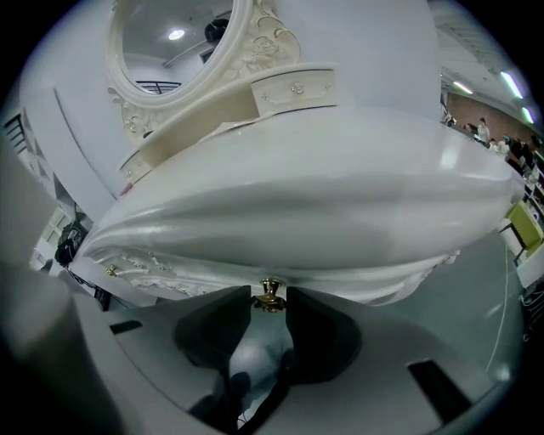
For the log: distance between point 187,126 and point 207,127? In centimeters, please. Round it. Don't use digits. Answer: Six centimetres
Length of the straight line joining point 202,119 and point 170,145? In centimeters, please. Round it. Don't use digits. Answer: Seventeen centimetres
Estimate depth: point 285,109. In centimeters, please. Round it. Don't use digits. Answer: Twenty-one centimetres
Give me the range from the camera to point 207,127. In centimeters, please. Round it. Don't use digits. Answer: Thirty centimetres
Tell me how far into the scene point 236,109 sits, measured from the camera. In centimeters, please. Round it. Don't use digits. Answer: Twenty-five centimetres
How far off is point 187,126 from whoever took this picture? In centimeters, please. Round it. Don't use digits. Answer: Twenty-seven centimetres
